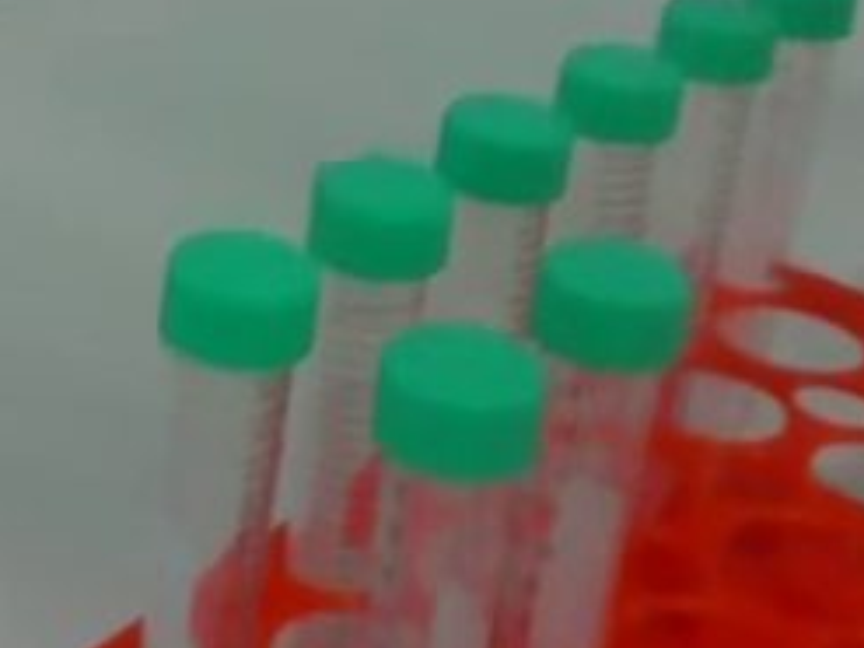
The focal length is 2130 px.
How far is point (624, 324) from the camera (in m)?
0.287
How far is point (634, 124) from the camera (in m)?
0.362
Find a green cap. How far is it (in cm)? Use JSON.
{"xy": [463, 387], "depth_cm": 25.7}
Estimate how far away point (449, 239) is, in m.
0.307
